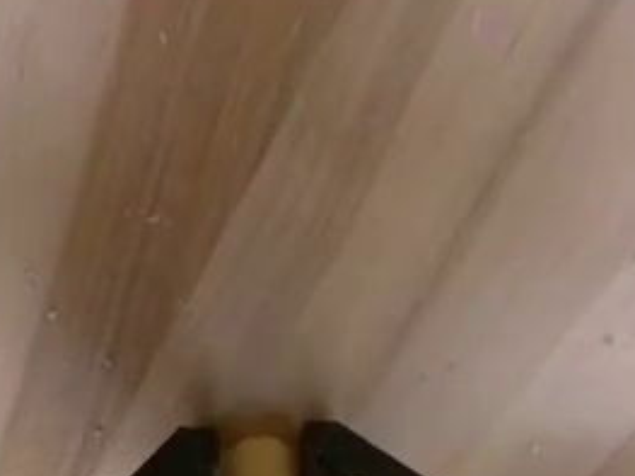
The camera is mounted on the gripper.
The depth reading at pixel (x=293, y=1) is 9 cm.
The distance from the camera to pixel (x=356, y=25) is 9 cm.
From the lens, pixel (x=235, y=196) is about 9 cm away.
